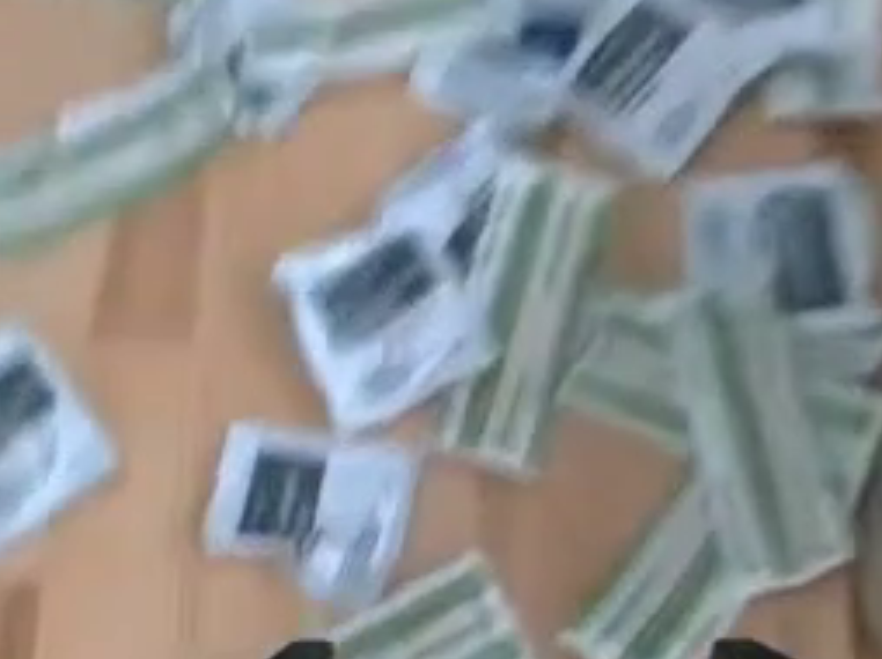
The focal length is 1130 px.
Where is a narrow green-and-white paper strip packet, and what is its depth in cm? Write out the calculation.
Location: (536, 258)
Edges: (479, 462), (561, 168)
Size in pixels = √((561 - 479)² + (462 - 168)²) = 305 px
Real size ≈ 8.8 cm
Depth = focal length × real size / size in pixels = 1130 × 8.8 / 305 = 32.6 cm
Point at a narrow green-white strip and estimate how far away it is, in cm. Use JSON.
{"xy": [675, 594], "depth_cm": 29.9}
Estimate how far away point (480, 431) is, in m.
0.313
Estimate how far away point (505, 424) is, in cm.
31.3
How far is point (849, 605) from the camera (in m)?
0.300
